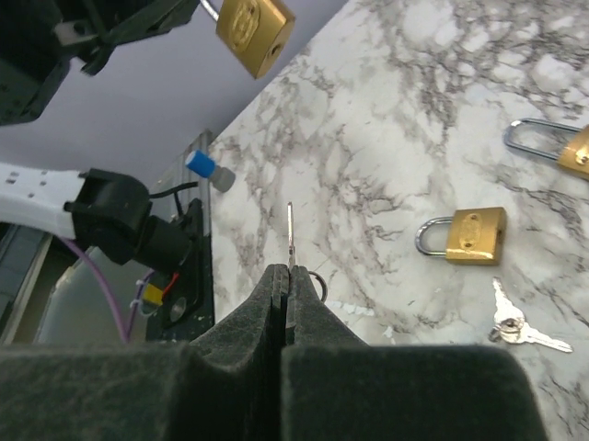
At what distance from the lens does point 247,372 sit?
5.2cm

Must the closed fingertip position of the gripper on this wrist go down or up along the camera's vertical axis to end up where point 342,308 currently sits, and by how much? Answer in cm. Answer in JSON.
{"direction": "down", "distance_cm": 4.8}

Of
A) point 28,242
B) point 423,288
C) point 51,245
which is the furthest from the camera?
point 51,245

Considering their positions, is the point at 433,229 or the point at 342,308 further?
the point at 342,308

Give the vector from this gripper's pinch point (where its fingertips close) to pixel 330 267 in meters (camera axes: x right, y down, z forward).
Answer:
(0.032, 0.020, 0.186)

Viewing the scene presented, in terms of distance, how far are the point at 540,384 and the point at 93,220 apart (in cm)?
42.4

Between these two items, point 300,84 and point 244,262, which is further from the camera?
point 300,84

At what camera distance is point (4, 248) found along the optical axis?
2215 mm

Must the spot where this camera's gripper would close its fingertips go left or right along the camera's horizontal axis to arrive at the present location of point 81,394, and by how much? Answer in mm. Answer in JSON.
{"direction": "left", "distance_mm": 16}

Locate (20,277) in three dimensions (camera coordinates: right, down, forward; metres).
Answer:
(-1.479, 0.311, 2.175)

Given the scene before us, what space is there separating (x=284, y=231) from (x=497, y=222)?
218 mm

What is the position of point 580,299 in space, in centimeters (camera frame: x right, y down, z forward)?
(14.5, 4.0, 19.7)

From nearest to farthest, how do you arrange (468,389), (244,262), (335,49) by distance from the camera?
1. (468,389)
2. (244,262)
3. (335,49)

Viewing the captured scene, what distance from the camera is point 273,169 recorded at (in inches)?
19.16

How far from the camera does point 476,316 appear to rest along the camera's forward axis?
0.230m

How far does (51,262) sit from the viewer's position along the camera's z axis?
97.39 inches

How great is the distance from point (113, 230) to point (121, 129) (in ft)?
1.102

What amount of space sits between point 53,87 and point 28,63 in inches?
1.29

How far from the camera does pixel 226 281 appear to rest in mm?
439

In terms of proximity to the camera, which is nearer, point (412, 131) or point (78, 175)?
point (412, 131)

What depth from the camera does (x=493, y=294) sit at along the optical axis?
0.752 ft

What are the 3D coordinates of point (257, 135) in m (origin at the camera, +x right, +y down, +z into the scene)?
(-0.053, -0.121, 0.570)

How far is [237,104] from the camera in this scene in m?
0.717

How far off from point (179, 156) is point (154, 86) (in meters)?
0.139

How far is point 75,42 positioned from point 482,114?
0.902ft

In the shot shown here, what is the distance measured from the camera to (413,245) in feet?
0.940

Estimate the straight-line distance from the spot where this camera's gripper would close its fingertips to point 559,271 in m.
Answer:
0.157
